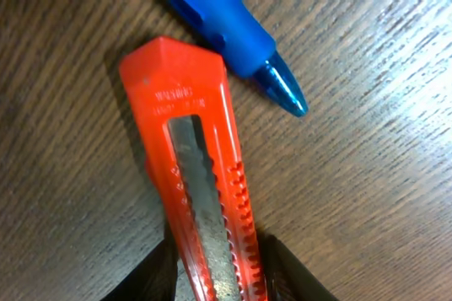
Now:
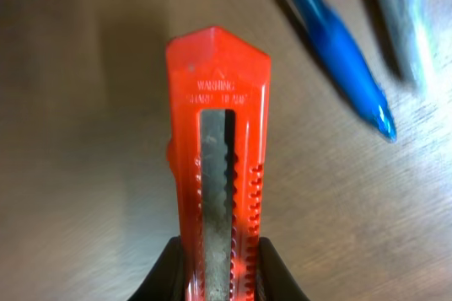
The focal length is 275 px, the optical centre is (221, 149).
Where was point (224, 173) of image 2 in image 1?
moved
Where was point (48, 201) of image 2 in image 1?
out of view
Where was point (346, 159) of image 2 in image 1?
[290, 123]
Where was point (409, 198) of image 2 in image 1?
[402, 171]
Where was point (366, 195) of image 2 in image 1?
[335, 176]
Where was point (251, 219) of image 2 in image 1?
moved
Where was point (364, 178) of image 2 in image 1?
[326, 149]
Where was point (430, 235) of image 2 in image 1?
[443, 223]
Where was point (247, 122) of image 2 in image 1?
moved
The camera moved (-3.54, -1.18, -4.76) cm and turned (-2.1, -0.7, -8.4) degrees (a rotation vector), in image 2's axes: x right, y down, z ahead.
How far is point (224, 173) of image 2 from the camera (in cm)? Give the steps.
Match in image 1: it moved, so can't triangulate
Depth ≈ 7.2 cm
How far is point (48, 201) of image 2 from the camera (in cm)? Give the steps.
Match in image 1: out of view, so can't triangulate
Depth ≈ 14.9 cm
